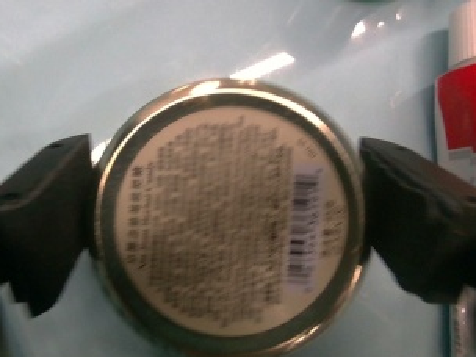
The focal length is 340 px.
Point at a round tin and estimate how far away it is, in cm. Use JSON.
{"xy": [229, 207], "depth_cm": 7.4}
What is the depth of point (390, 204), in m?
0.074
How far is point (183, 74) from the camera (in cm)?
10.4
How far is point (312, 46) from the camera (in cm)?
10.4
